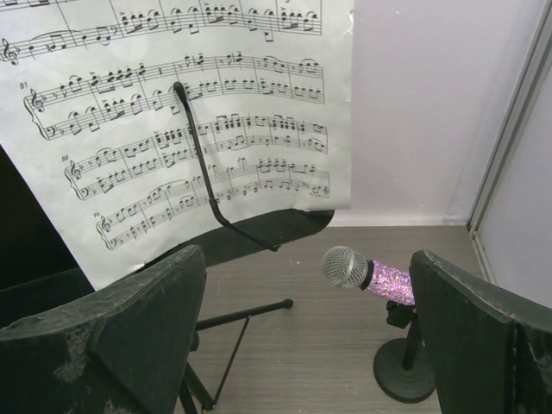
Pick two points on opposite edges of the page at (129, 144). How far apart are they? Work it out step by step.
Physical size ~ 19.2 cm
Opposite edges: (1, 144), (349, 144)
Size in the image = 349 - 1 = 348 px
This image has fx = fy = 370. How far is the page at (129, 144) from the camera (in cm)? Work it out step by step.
Depth = focal length * physical size / size in the image = 370 * 19.2 / 348 = 20.4 cm
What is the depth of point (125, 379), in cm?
8.6
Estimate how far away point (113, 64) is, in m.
0.21
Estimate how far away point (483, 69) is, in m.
0.65
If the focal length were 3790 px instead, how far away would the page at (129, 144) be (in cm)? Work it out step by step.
Depth = focal length * physical size / size in the image = 3790 * 19.2 / 348 = 209.1 cm
